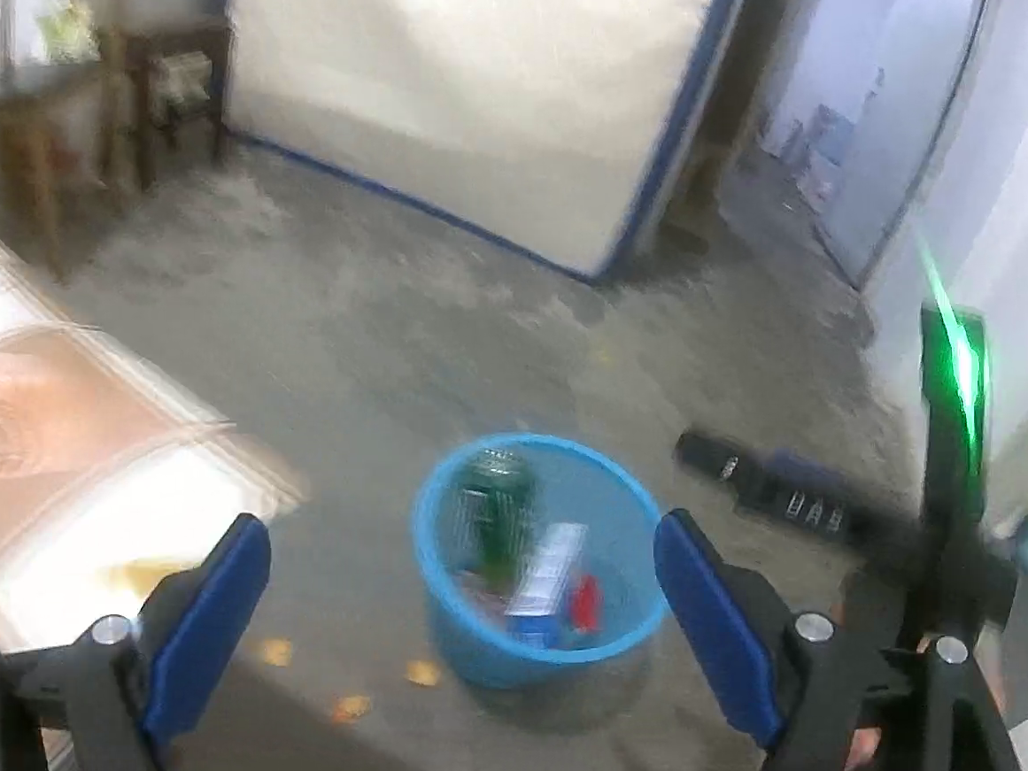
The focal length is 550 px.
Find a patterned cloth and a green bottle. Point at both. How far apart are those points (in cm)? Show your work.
Patterned cloth: at (12, 488), depth ~ 11.8 cm
Green bottle: at (495, 483), depth ~ 50.4 cm
Difference in the image plane ~ 17.6 cm
Depth difference = 50.4 - 11.8 = 38.6 cm
Distance = sqrt(difference in the image plane**2 + depth difference**2) = sqrt(17.6**2 + 38.6**2) = 42.4 cm
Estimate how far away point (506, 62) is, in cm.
113.9
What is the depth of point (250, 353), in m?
0.877
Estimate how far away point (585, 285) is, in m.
1.303
